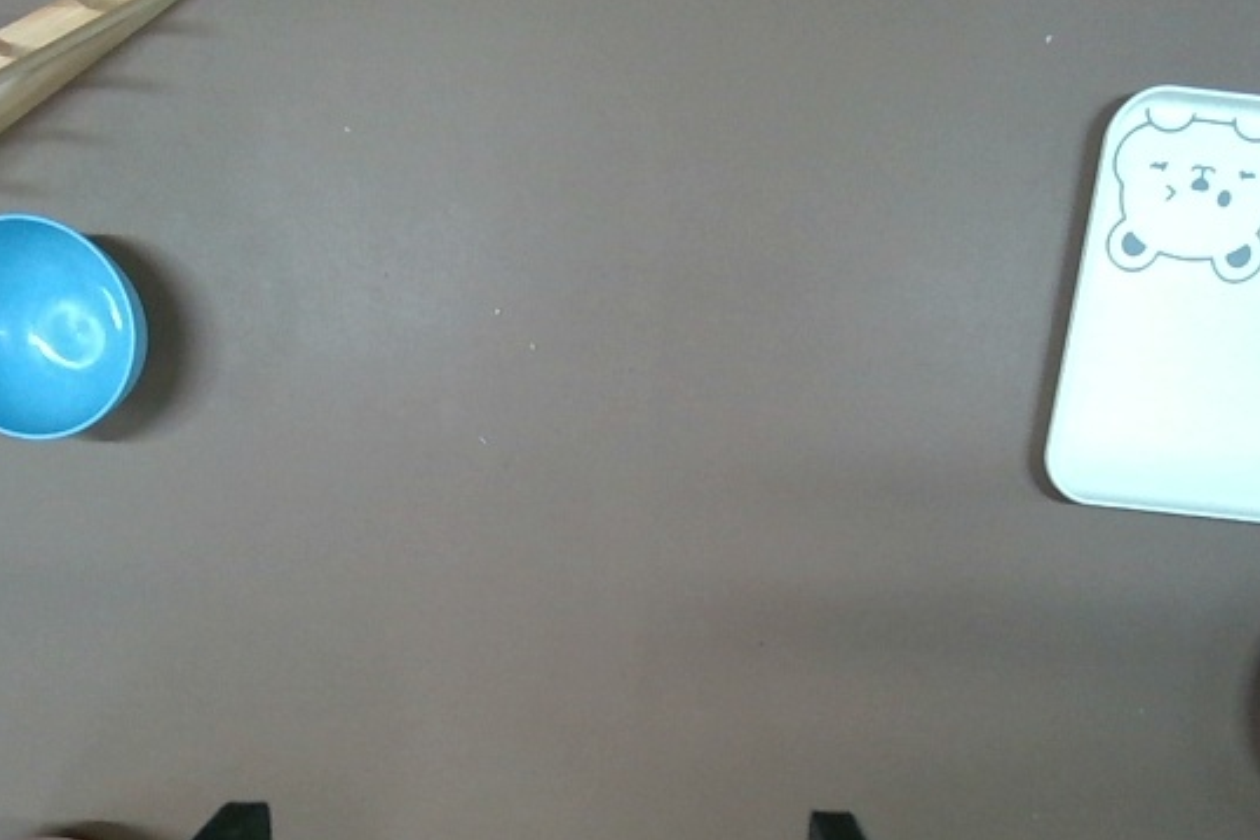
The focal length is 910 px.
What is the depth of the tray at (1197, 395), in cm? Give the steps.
Physical span ~ 26.9 cm
Opposite edges: (1191, 512), (1234, 94)
Span in the image = sqrt((1234 - 1191)**2 + (512 - 94)**2) = 420 px
Distance from the camera = focal length * physical span / span in the image = 910 * 26.9 / 420 = 58.3 cm
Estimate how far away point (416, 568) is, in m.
0.628
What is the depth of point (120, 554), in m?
0.627
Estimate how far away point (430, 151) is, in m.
0.583
